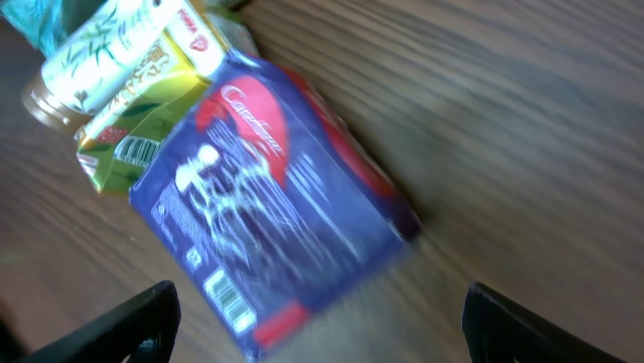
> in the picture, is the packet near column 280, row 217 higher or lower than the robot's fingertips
In the picture, the packet near column 280, row 217 appears higher than the robot's fingertips.
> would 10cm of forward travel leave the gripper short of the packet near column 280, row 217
No.
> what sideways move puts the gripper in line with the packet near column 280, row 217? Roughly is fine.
With respect to the gripper tips, the lateral displacement of the packet near column 280, row 217 is 2cm left.
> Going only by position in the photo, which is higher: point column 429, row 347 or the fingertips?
In the photo, the fingertips appear higher than point column 429, row 347.
